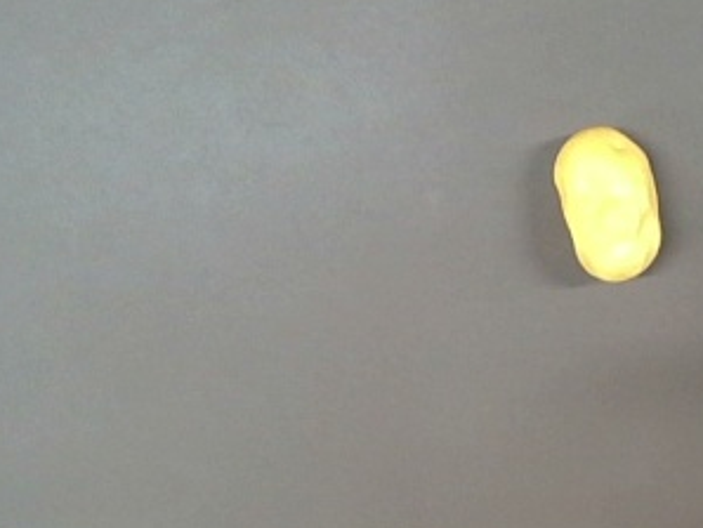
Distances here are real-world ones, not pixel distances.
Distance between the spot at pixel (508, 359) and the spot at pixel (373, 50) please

21.4 centimeters

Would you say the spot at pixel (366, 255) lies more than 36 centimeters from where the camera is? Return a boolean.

True

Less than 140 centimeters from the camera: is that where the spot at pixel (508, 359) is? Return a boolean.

True

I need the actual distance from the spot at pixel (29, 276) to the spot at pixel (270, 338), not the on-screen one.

16.7 centimeters

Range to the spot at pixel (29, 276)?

66.4 centimeters

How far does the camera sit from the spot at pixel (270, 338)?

63.4 centimeters

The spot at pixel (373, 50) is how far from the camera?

59.8 centimeters

